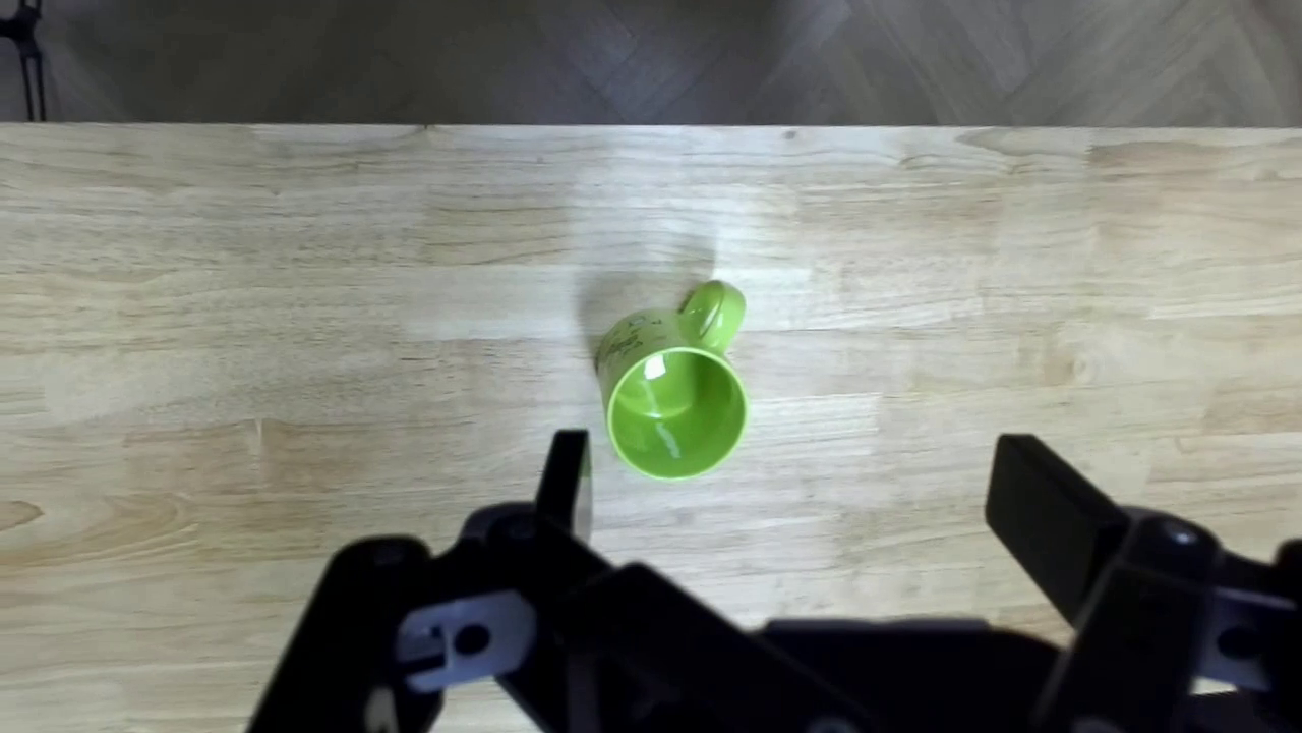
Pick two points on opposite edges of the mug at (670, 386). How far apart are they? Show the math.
Physical size ≈ 11.1 cm
Edges: (669, 310), (673, 479)
Size in the image = √((673 − 669)² + (479 − 310)²) = 169 px
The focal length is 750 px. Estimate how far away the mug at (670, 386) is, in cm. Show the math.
Distance from the camera = focal length × physical size ÷ size in the image = 750 × 11.1 ÷ 169 = 49.3 cm
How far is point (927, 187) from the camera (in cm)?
51.2
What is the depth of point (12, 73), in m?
1.011
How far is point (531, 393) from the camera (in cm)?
52.4
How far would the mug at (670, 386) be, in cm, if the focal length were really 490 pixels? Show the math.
Distance from the camera = focal length × physical size ÷ size in the image = 490 × 11.1 ÷ 169 = 32.2 cm
